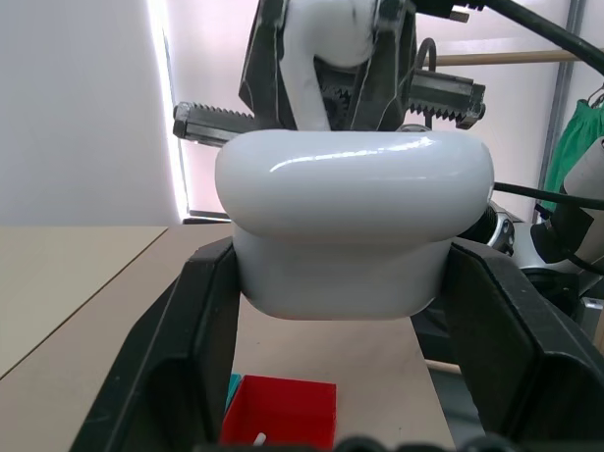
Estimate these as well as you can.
the small glossy white hinged case at <355, 227> camera range ... 2.8 in.
the spot at <227, 125> depth (from camera) ... 5.1 in.
deeper of the spot at <515, 438> and the spot at <598, 111> ... The spot at <598, 111>.
the spot at <93, 282> range from camera ... 20.2 in.
sensor-to-spot at <99, 271> distance ... 21.5 in.
